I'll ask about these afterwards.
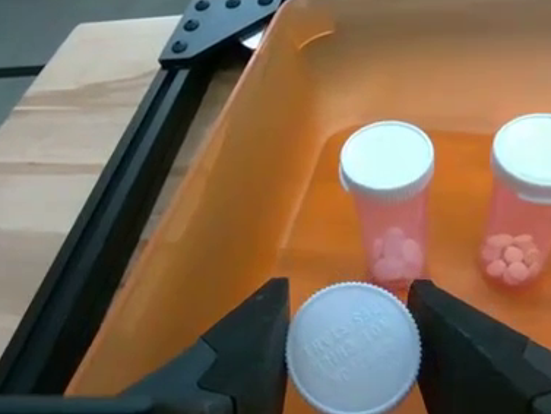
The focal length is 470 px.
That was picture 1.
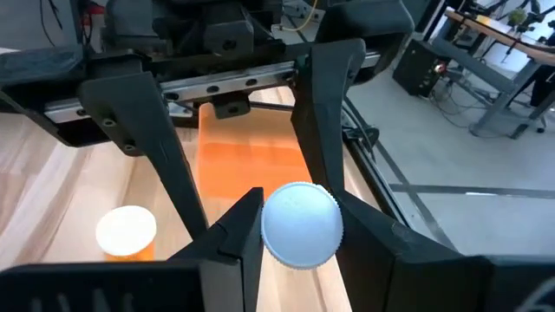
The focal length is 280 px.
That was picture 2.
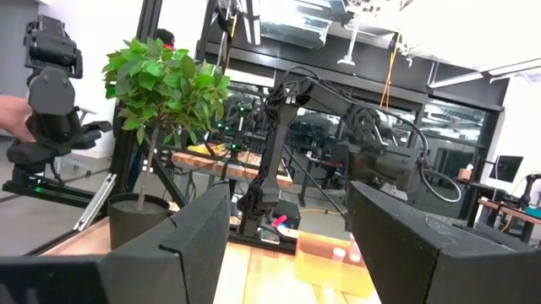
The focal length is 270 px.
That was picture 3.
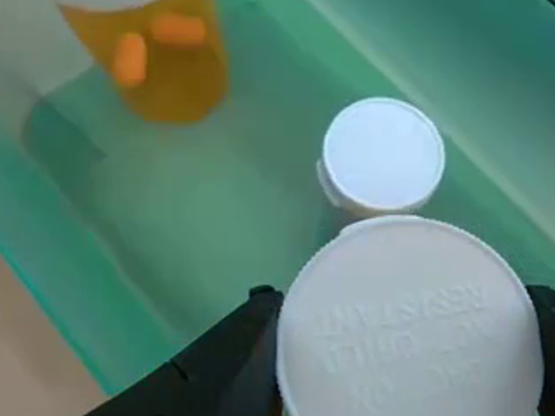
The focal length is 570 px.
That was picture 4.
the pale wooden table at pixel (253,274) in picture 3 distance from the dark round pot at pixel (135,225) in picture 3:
260mm
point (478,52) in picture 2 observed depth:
3041mm
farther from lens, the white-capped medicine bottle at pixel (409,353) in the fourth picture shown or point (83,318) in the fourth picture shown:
point (83,318) in the fourth picture shown
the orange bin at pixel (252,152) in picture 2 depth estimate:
368mm
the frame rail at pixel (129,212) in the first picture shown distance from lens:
218mm
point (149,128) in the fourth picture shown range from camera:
195mm
